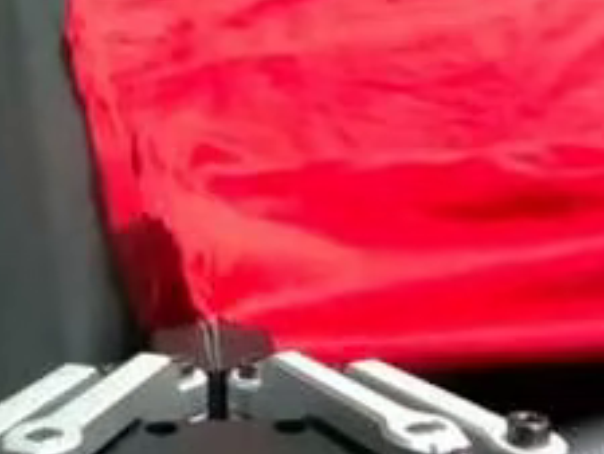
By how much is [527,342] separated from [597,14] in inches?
8.41

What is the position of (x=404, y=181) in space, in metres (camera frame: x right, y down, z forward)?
(0.034, -0.017, 0.317)

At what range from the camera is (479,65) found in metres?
0.395

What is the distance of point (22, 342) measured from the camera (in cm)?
28.6

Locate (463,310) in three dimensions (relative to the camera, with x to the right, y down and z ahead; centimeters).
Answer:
(4.8, 2.4, 28.3)

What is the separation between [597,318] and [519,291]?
23 mm

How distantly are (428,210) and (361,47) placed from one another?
0.122 m

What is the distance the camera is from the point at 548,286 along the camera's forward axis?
0.945 feet

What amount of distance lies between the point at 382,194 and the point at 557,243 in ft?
0.194

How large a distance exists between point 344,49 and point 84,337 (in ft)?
0.613

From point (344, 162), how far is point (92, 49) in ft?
0.504

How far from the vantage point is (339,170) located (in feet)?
1.056

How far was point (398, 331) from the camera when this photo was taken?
27.6cm

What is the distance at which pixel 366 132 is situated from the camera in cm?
35.9

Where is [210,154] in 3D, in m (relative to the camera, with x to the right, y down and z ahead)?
(-0.036, -0.028, 0.339)

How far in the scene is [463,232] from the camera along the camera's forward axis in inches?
12.01

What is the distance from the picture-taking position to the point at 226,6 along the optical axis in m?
0.440

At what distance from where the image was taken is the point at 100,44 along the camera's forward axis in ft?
1.359
